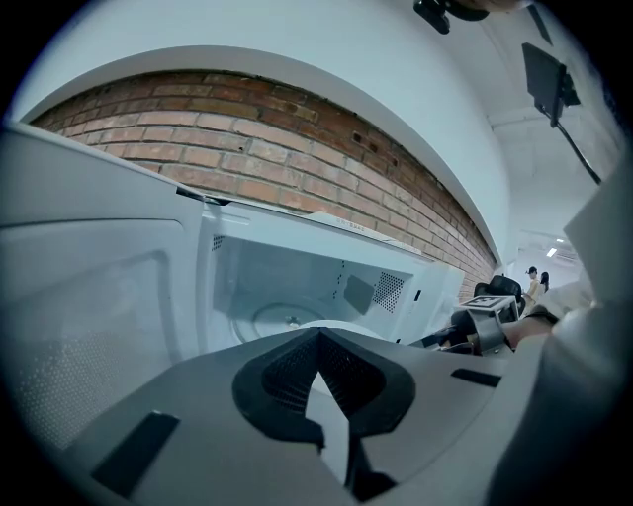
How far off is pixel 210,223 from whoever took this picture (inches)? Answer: 4.6
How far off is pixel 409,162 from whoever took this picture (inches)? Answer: 21.5
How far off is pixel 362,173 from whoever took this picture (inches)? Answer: 18.9
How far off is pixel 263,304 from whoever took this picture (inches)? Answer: 13.8
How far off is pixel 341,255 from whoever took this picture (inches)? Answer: 6.5
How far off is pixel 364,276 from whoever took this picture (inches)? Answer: 13.4
